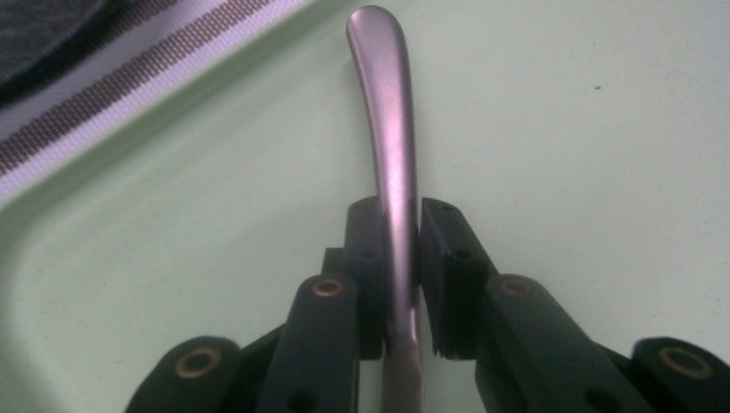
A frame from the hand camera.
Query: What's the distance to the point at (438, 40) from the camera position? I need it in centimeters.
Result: 14.5 cm.
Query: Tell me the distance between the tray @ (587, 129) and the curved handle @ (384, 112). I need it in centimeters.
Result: The distance is about 9.0 cm.
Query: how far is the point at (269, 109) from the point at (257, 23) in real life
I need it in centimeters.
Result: Close to 4.0 cm.
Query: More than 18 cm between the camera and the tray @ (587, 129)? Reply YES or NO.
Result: NO
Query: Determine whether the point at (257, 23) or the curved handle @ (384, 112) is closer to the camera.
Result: The curved handle @ (384, 112) sits closer.
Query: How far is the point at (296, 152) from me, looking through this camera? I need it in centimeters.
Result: Estimated at 12.9 cm.
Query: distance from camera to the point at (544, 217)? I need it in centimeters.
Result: Its depth is about 13.1 cm.
